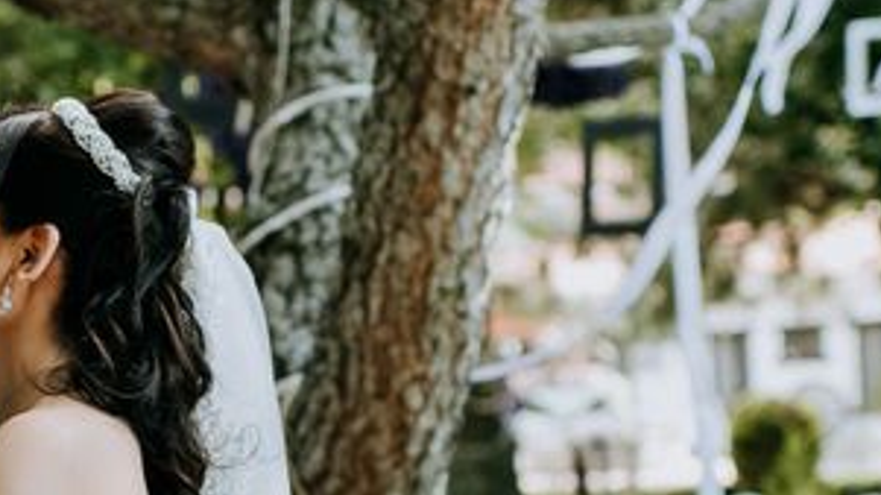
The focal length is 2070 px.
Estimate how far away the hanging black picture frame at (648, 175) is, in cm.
668.2
